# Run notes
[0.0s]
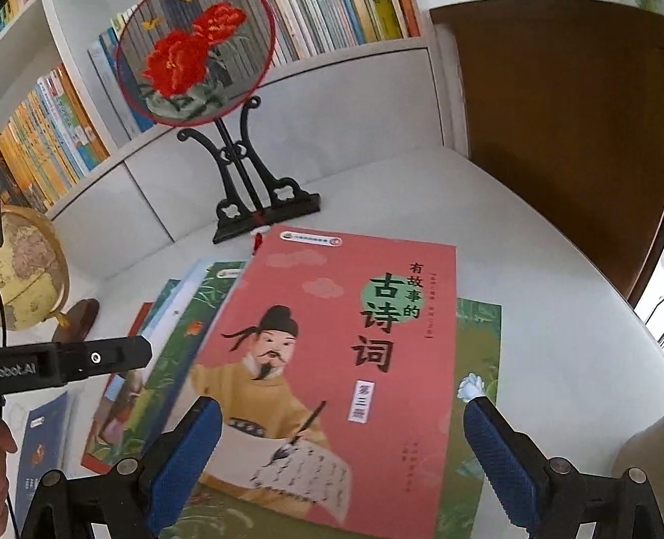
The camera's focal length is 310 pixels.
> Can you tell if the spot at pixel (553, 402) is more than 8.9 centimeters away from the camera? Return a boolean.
True
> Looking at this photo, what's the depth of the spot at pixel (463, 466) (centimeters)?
13.4
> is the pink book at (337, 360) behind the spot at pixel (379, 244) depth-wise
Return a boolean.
False
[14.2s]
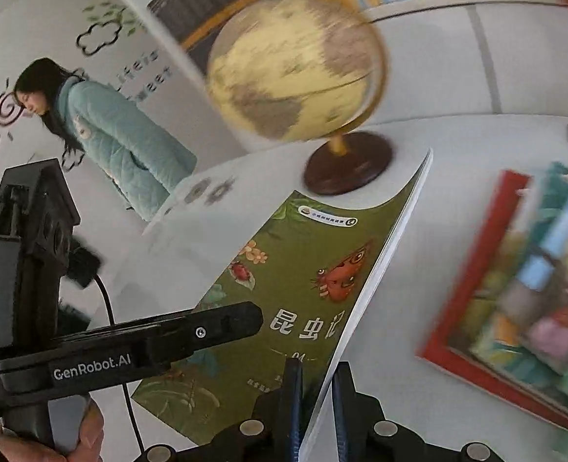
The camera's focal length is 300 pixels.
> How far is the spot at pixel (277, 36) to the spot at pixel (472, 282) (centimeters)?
27.6
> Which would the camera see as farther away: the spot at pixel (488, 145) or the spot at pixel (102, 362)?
spot at pixel (488, 145)
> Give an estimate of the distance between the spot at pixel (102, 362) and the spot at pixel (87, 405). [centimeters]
6.2
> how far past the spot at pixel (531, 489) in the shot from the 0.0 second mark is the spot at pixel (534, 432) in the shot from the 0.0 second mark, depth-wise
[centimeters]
9.0
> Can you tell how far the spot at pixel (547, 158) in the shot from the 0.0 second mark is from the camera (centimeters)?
26.1
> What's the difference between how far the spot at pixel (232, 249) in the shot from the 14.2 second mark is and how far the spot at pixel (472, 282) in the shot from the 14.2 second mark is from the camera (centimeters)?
22.7
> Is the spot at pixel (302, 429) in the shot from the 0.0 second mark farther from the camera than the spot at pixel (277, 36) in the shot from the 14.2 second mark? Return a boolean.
False
